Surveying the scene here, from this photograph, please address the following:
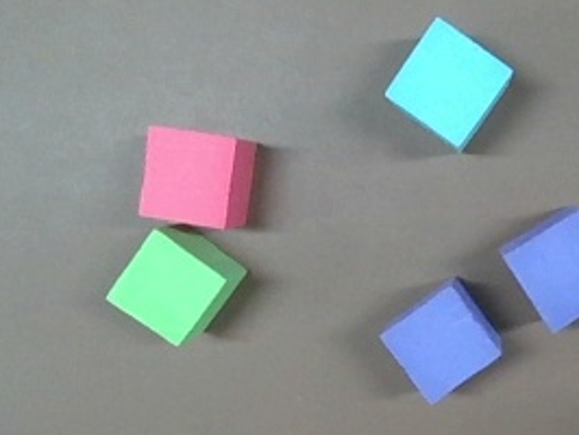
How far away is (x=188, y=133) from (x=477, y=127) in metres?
0.20

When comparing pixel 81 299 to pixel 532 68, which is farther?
pixel 81 299

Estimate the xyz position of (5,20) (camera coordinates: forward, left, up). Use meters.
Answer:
(0.664, 0.198, 0.137)

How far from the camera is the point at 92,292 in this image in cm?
66.0

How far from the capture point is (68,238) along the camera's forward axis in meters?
0.66

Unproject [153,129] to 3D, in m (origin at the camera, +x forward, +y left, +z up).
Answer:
(0.587, 0.087, 0.056)

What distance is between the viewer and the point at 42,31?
65.9cm

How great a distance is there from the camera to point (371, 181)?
61.6cm

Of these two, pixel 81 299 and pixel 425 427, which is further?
pixel 81 299

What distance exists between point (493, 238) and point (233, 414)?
0.775 ft

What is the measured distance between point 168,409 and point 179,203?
17.1 centimetres

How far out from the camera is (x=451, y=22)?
1.971 ft

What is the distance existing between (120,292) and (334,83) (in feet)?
0.68

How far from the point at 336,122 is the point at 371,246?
0.09m

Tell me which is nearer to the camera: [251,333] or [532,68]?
[532,68]

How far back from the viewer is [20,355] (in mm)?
674

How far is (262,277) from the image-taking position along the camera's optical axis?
63.5 cm

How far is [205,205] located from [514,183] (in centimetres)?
21.6

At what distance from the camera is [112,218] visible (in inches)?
25.78

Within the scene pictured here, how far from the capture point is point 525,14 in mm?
591

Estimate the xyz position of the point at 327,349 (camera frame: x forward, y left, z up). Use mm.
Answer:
(627, -29, -98)
